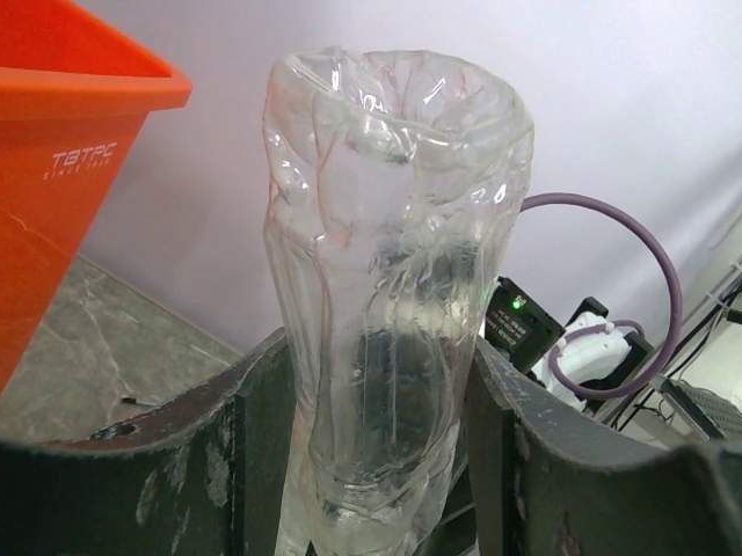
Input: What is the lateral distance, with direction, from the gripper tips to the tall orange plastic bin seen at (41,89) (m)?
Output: left 0.178
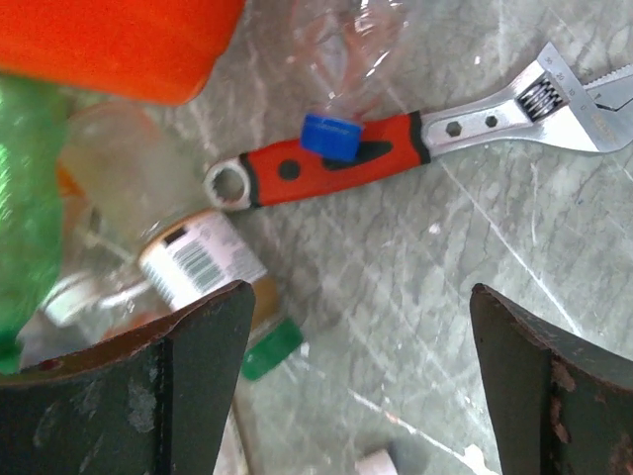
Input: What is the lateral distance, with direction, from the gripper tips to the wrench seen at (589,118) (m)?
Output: right 0.116
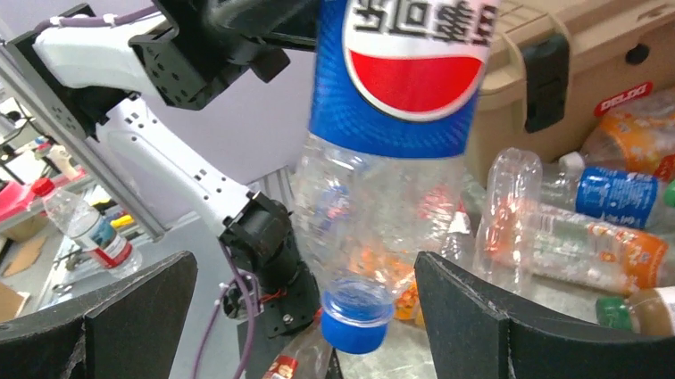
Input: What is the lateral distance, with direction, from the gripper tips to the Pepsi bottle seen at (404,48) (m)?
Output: right 0.028
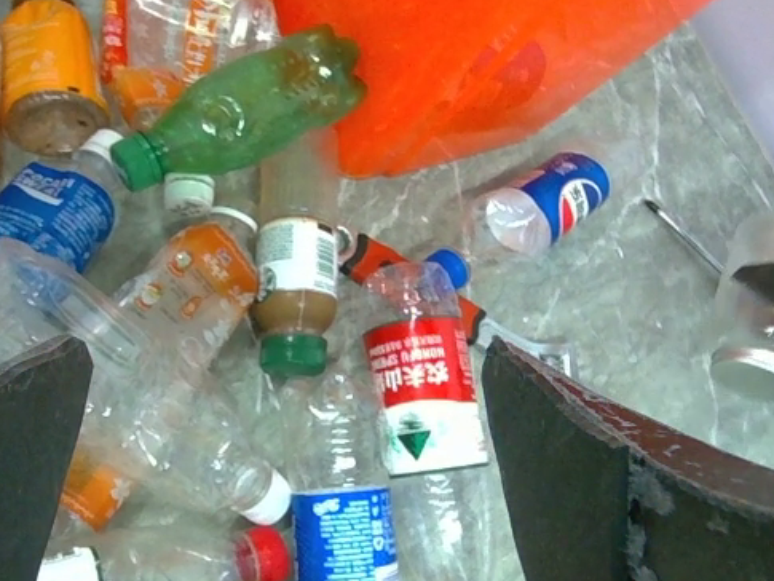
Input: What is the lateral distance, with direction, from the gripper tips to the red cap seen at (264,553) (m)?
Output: left 0.020
